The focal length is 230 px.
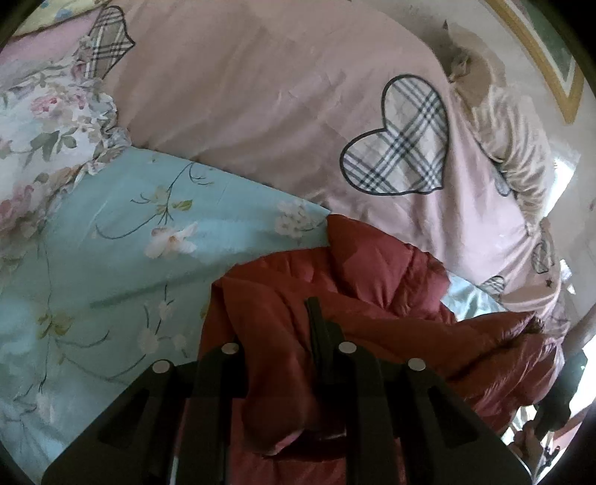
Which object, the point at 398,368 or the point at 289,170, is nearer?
the point at 398,368

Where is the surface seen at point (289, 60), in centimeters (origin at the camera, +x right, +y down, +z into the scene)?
(0.4, -23.6, 22.8)

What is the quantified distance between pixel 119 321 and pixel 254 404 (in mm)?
221

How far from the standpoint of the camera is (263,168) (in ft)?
1.12

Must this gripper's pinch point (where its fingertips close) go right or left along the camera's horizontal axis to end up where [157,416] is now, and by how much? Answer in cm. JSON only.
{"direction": "left", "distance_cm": 3.7}

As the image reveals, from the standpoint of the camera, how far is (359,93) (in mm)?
247

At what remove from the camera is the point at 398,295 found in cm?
33.2

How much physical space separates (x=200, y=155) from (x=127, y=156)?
139 mm

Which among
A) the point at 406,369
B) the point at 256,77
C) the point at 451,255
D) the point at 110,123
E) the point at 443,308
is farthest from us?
the point at 451,255

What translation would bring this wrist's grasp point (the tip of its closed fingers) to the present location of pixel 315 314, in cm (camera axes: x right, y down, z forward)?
(1.4, -0.2, -2.7)

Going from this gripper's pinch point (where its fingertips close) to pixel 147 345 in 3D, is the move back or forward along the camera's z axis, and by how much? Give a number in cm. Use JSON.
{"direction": "forward", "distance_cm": 7.2}

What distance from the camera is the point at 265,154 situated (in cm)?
32.4

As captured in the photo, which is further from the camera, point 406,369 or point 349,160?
point 349,160

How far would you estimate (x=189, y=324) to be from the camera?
0.785 ft

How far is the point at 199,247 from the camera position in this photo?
290 millimetres

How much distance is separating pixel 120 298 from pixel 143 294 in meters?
0.03

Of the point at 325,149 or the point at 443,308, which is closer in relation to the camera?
the point at 325,149

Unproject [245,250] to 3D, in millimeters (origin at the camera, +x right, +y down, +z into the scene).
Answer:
(-58, 8, 314)

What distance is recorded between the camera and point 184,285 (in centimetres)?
26.0

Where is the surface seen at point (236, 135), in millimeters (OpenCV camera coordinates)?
(-74, -159, 307)

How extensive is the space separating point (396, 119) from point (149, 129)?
1.287 ft

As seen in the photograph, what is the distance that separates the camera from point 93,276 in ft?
0.67

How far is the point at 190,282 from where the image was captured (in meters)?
0.27

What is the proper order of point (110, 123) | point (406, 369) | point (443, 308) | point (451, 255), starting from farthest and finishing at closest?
1. point (451, 255)
2. point (443, 308)
3. point (110, 123)
4. point (406, 369)

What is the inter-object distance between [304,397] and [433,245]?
46.8 centimetres

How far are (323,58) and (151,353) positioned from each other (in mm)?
407

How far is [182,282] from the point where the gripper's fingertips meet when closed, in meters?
0.18
